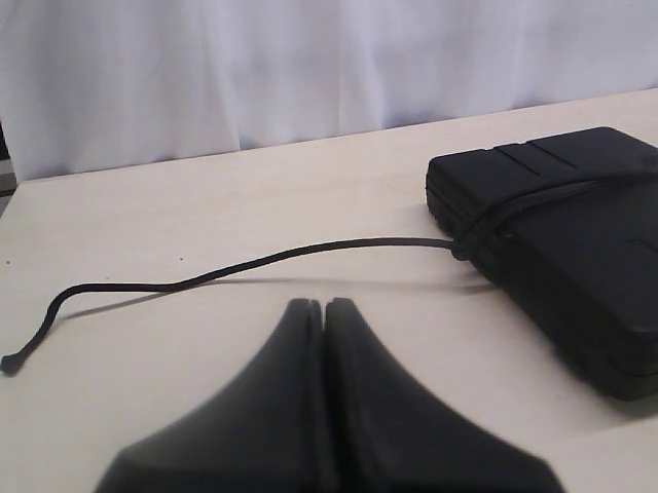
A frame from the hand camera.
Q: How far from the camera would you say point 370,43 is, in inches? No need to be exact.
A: ~26 inches
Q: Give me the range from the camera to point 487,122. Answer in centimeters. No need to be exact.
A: ~71 centimeters
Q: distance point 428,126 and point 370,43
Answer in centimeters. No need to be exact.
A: ~14 centimeters
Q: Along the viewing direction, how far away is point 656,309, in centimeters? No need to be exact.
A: ~30 centimeters
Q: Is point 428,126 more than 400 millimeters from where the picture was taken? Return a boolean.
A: True
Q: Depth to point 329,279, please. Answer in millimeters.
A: ~437 millimeters
